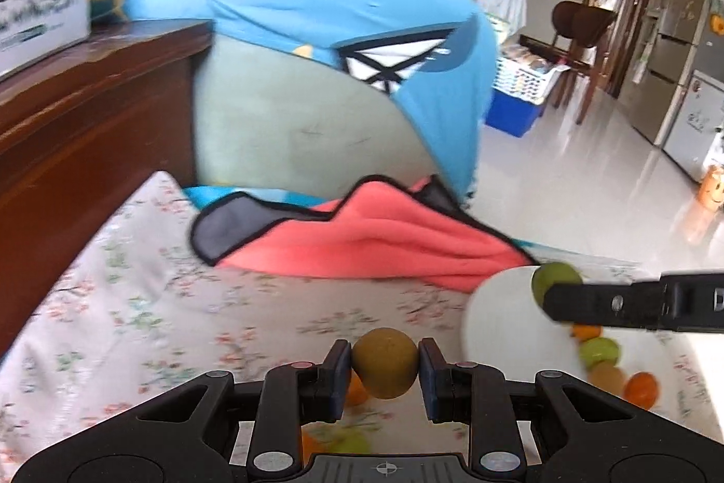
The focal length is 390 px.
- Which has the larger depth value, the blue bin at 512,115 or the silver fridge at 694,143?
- It's the silver fridge.
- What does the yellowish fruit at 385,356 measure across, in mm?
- About 26 mm.
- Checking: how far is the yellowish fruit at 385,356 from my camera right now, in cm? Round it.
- Looks like 15 cm.
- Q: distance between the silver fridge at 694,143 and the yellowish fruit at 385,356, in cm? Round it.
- Around 286 cm, point to point.
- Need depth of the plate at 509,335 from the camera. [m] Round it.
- That's 0.29 m.
